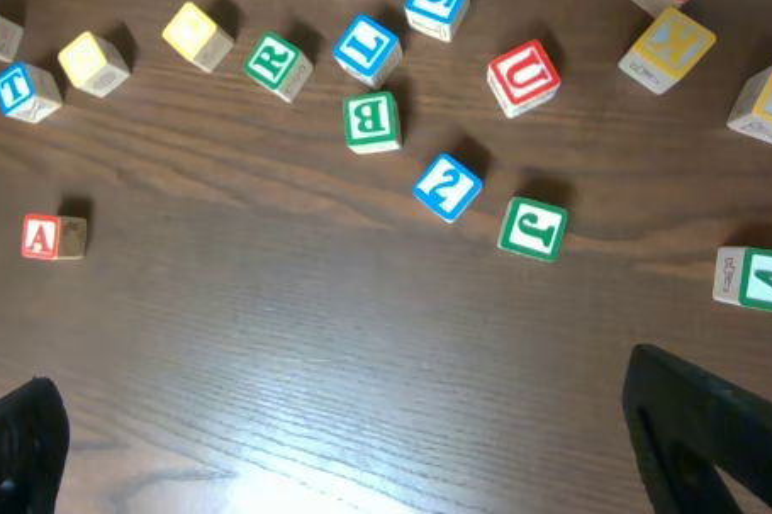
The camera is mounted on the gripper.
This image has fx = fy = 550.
From the point of view of a person staring straight into this camera, is the block seen at (676,41) toward their right or left?
left
Is pulling the block seen at (676,41) to the left in the photo a way to move it away from the green-framed cube seen at (537,219)?
no
Turning the picture 90 degrees clockwise into portrait, which half would hold the green-framed cube seen at (537,219), the top or bottom?
bottom
In a top-to-bottom list of what's in the photo, would the block seen at (676,41) be placed after the green-framed cube seen at (537,219)?
no
